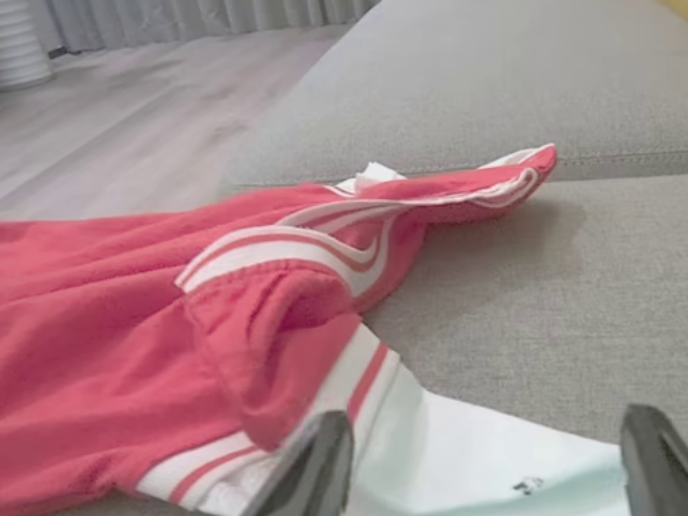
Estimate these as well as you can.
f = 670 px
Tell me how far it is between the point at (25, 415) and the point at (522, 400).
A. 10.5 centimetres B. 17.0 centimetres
B
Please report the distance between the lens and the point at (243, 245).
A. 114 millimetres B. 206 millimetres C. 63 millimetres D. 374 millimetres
B
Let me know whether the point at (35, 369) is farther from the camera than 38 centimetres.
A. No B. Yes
A
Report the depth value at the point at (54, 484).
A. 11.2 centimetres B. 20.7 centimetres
B
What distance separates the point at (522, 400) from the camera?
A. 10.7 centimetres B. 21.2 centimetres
B
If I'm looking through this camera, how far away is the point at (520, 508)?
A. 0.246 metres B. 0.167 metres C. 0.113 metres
B
